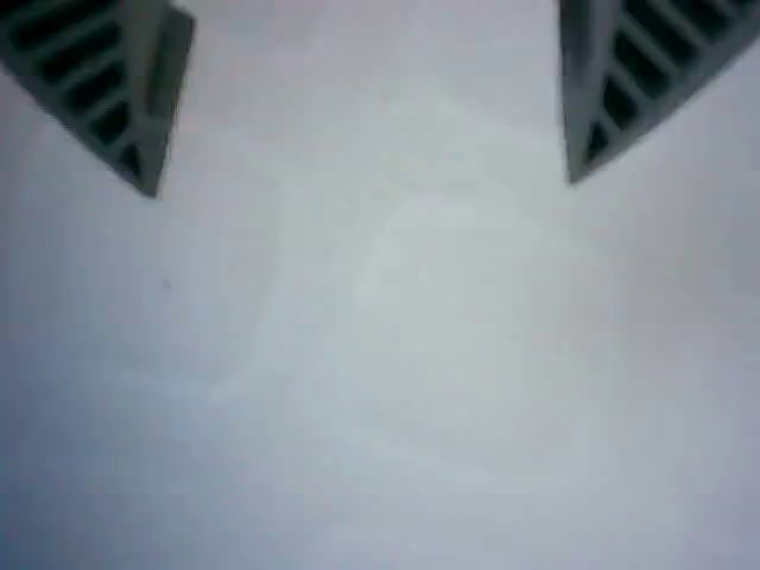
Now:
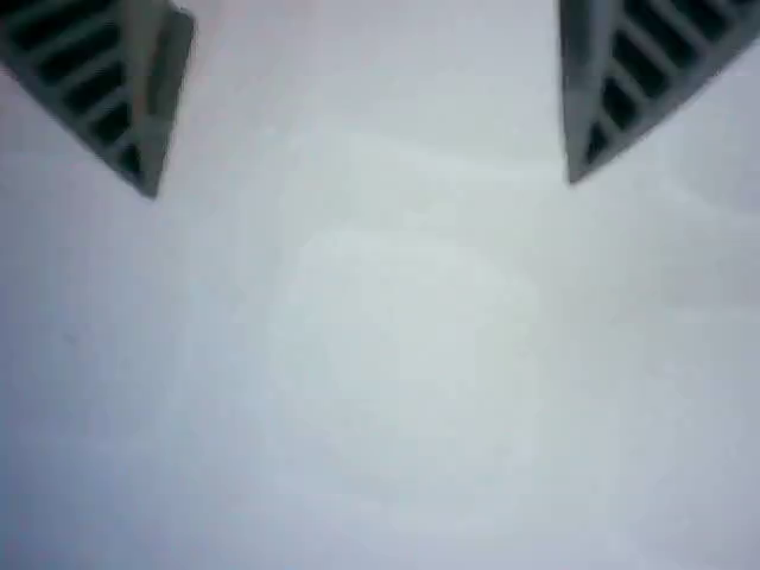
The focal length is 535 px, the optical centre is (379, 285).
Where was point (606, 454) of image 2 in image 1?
[601, 463]
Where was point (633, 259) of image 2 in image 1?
[626, 273]
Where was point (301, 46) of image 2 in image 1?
[305, 70]
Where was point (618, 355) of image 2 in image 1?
[612, 366]
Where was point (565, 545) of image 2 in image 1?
[562, 553]
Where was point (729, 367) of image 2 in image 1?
[721, 378]
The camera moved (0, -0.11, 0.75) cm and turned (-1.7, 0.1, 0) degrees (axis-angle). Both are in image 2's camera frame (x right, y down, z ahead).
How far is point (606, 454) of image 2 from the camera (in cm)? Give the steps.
In image 1: (601, 463)
Lens distortion: small
Corrected for the turn = (601, 463) rotated by (1.7, -0.1, 0) degrees = (598, 445)
Shift in y = 445 - 454 = -9 px, too small to triangulate
Estimated depth: about 21.5 cm
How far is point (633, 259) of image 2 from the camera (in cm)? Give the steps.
In image 1: (626, 273)
Lens distortion: small
Corrected for the turn = (626, 273) rotated by (1.7, -0.1, 0) degrees = (625, 257)
Shift in x = 625 - 633 = -8 px, too small to triangulate
Estimated depth: about 23.1 cm
